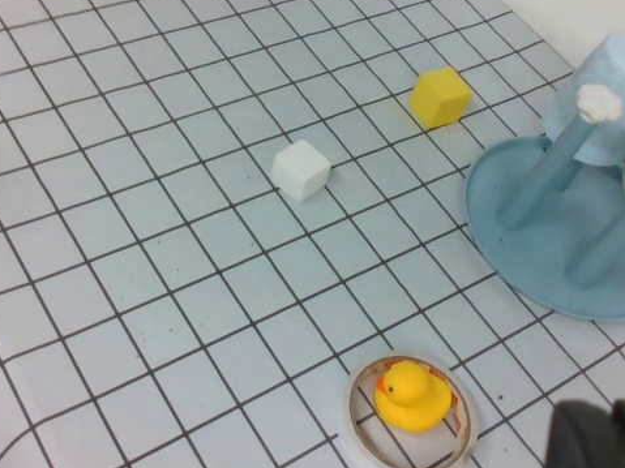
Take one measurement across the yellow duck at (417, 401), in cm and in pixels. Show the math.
True span ≈ 4.7 cm
Edges: (385, 374), (440, 421)
Span in pixels = √((440 - 385)² + (421 - 374)²) = 72 px
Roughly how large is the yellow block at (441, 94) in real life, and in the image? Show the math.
True span ≈ 4.6 cm
Edges: (417, 114), (461, 80)
Span in pixels = √((461 - 417)² + (114 - 80)²) = 56 px
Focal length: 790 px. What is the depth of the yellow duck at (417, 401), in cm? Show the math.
Depth = focal length × true span / span in pixels = 790 × 4.7 / 72 = 51.6 cm
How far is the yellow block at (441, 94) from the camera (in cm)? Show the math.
Depth = focal length × true span / span in pixels = 790 × 4.6 / 56 = 64.9 cm
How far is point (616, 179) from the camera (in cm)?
68.5
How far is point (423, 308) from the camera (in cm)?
57.6
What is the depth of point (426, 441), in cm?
51.4
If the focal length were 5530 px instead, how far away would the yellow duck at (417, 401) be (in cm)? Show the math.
Depth = focal length × true span / span in pixels = 5530 × 4.7 / 72 = 361.0 cm
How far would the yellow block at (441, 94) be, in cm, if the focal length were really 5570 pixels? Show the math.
Depth = focal length × true span / span in pixels = 5570 × 4.6 / 56 = 457.5 cm
